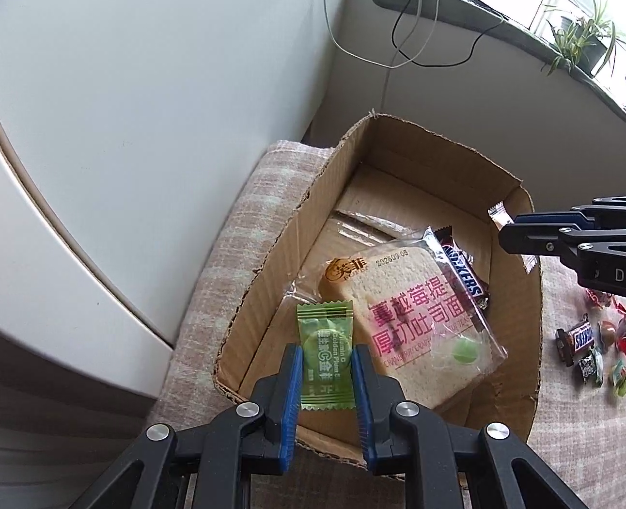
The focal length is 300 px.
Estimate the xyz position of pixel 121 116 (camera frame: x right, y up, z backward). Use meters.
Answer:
(-0.078, 0.058, -0.094)

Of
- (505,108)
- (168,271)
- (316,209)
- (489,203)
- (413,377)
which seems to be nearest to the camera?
(413,377)

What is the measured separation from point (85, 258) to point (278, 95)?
0.271 m

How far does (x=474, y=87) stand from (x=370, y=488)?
2.240ft

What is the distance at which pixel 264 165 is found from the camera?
28.6cm

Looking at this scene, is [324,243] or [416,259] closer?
[416,259]

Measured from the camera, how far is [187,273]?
0.204 meters

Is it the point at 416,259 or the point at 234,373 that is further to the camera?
the point at 416,259

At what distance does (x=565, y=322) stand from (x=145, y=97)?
388mm

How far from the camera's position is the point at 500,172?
23.3 centimetres

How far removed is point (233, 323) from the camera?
5.12 inches

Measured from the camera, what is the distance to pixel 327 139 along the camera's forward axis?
71.8 centimetres

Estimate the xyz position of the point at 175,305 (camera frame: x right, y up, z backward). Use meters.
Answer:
(-0.098, -0.034, -0.192)

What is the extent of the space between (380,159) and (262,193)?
0.119 meters

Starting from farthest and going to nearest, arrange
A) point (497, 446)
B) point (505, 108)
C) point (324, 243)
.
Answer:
point (505, 108) > point (324, 243) > point (497, 446)

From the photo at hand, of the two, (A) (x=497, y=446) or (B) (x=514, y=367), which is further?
(B) (x=514, y=367)

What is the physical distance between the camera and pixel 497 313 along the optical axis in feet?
0.646

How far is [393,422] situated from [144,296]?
0.145 m

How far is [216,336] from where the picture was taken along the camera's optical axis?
189 millimetres

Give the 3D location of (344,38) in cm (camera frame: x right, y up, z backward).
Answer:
(5.9, 45.1, -49.6)

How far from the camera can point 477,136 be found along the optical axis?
579 mm

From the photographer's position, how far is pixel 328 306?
12.9 centimetres

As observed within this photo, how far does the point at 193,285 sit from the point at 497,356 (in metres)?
0.223
